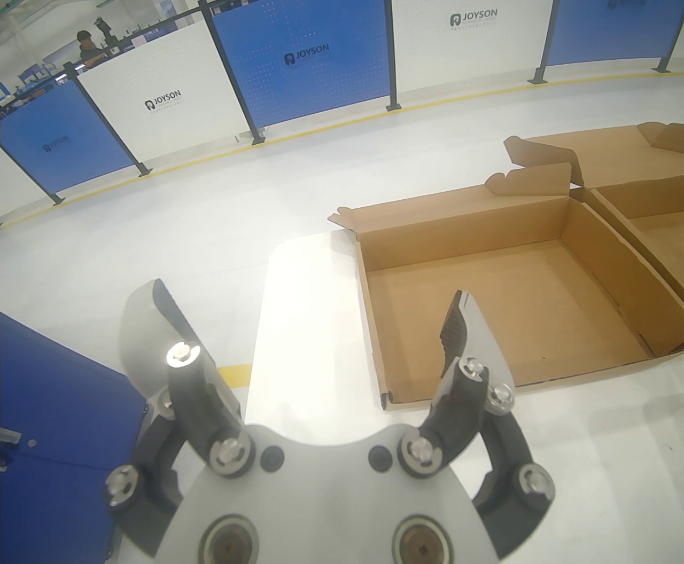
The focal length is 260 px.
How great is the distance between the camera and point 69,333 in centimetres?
157.8

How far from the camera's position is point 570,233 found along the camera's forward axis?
35.3cm

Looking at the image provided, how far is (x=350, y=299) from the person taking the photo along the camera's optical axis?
393 millimetres

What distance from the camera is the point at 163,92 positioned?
2512 millimetres

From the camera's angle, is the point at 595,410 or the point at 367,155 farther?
the point at 367,155

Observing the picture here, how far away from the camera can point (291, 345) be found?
0.361 metres

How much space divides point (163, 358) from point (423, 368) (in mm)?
284

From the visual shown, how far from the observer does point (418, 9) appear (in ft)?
6.783

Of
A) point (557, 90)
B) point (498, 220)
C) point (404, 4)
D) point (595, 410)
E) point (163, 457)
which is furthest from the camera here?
point (557, 90)

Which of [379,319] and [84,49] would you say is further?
[84,49]

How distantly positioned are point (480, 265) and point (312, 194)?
1768 mm

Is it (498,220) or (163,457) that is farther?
(498,220)

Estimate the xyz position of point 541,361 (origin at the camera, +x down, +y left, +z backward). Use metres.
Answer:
(0.091, -0.236, -0.276)

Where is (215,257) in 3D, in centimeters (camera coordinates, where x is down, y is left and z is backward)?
(-16.8, 81.2, -176.0)

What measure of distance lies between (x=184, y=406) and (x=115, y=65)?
3.733 meters

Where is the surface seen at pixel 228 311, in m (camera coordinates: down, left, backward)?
(0.171, 0.579, -1.427)

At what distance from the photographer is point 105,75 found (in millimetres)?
2329

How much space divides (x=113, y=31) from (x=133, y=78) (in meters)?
0.707

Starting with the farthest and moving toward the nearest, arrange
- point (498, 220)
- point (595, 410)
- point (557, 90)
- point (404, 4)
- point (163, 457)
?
point (557, 90) > point (404, 4) > point (498, 220) > point (595, 410) > point (163, 457)

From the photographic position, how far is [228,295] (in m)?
1.510

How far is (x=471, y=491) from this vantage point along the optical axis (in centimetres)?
22.2

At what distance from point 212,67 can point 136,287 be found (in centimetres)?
224.4

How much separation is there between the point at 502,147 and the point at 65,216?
15.584ft
